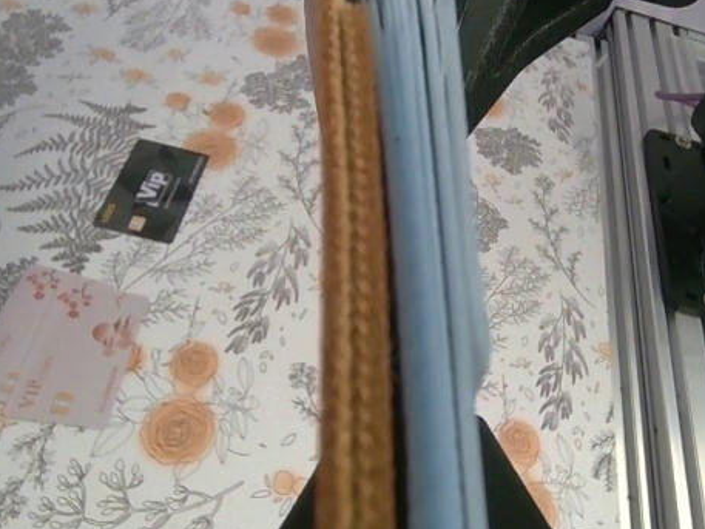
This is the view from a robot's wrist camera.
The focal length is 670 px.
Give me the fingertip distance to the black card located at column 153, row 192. 16 inches
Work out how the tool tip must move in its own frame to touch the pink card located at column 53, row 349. left by 8 inches; down by 6 inches; forward by 9 inches
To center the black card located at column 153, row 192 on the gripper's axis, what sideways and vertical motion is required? left by 7 inches; down by 4 inches
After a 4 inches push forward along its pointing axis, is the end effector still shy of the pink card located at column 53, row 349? yes
